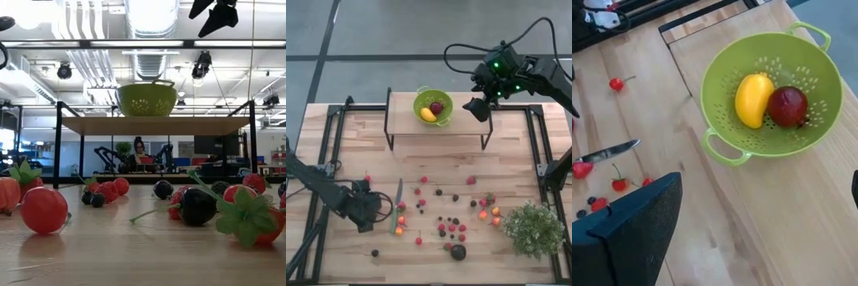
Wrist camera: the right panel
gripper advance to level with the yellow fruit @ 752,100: 20.4 cm
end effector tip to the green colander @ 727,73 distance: 23.3 cm
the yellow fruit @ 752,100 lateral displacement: Left 0.7 cm
